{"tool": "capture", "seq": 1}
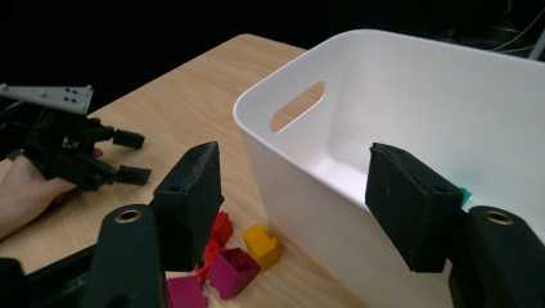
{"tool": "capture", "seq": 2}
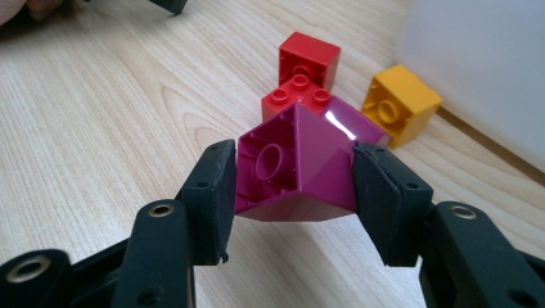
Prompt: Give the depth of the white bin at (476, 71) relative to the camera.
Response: 13.6 cm

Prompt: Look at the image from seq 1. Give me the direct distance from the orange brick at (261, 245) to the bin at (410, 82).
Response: 21.3 cm

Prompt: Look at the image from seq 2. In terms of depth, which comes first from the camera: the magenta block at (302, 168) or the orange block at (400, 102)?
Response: the magenta block

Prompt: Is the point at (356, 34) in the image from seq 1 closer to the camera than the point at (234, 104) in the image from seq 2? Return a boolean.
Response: false

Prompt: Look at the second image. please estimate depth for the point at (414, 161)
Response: 15.5 cm

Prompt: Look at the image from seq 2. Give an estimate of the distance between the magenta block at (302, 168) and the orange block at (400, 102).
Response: 9.1 cm

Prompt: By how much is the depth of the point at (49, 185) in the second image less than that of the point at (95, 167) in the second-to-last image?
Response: 17.2 cm

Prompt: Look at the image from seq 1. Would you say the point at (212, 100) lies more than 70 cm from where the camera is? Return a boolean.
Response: false

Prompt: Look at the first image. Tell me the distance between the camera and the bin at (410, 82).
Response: 27.3 cm

